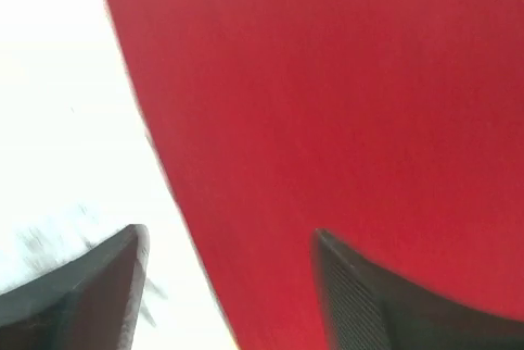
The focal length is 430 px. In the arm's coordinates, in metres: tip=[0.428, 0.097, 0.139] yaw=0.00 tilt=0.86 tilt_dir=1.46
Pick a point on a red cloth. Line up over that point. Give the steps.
Red cloth: at (366, 79)
Where the gripper would land: (202, 208)
Gap right in the picture ~ 0.108 m
Gap up in the picture ~ 0.086 m
Picture right, in the arm's axes = (cos(yaw), sin(yaw)) = (cos(0.00), sin(0.00)) = (1.000, 0.000)
Picture up, in the arm's axes = (-sin(yaw), cos(yaw)) = (0.000, 1.000)
Move = gap right * picture right + gap up * picture up = 0.108 * (1.000, 0.000) + 0.086 * (0.000, 1.000) = (0.108, 0.086) m
New position = tip + move = (0.428, 0.097) + (0.108, 0.086) = (0.536, 0.183) m
Distance to move = sqrt(0.108**2 + 0.086**2) = 0.138 m
Already lined up (within 0.02 m)? 0.138 >= 0.02, so no
